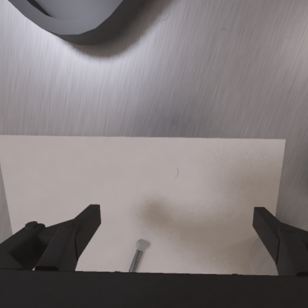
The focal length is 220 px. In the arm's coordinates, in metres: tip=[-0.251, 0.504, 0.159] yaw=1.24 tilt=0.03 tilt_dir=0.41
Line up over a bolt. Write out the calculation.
Bolt: pixel (138, 254)
Going straight down, the gripper lands at: (175, 174)
Gap right in the image: about -0.032 m
Gap up in the image: about -0.072 m
Image right, in the arm's axes = (cos(yaw), sin(yaw)) = (cos(1.24), sin(1.24)) = (0.325, 0.946)
Image up, in the arm's axes = (-sin(yaw), cos(yaw)) = (-0.946, 0.325)
Move = gap right * image right + gap up * image up = -0.032 * (0.325, 0.946) + (-0.072) * (-0.946, 0.325) = (0.058, -0.054) m
Goal = tip + move = (-0.251, 0.504) + (0.058, -0.054) = (-0.193, 0.450) m
Distance to move = sqrt(0.058^2 + (-0.054)^2) = 0.079 m
Lined up to begin with (within 0.02 m)? 0.079 >= 0.02, so no
